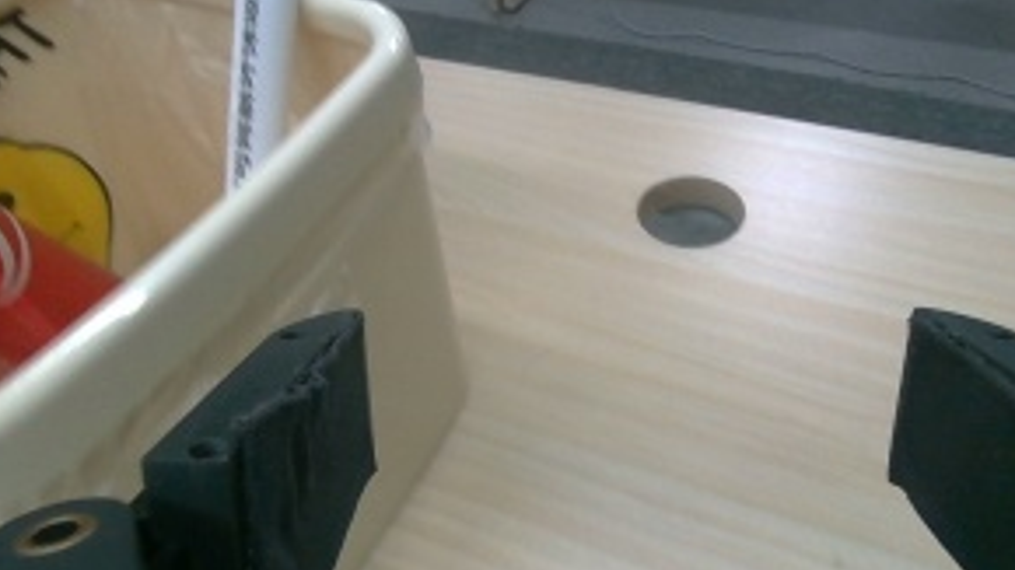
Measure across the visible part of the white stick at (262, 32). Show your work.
True size ≈ 1.3 cm
Opposite edges: (236, 31), (292, 34)
Size in the image = √((292 - 236)² + (34 - 31)²) = 56 px
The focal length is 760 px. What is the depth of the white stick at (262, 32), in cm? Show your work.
Distance from the camera = focal length × true size / size in the image = 760 × 1.3 / 56 = 17.6 cm
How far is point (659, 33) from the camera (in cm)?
172.9
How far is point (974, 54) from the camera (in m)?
1.582
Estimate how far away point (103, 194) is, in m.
0.285
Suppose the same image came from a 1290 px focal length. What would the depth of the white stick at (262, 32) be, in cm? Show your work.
Distance from the camera = focal length × true size / size in the image = 1290 × 1.3 / 56 = 29.9 cm
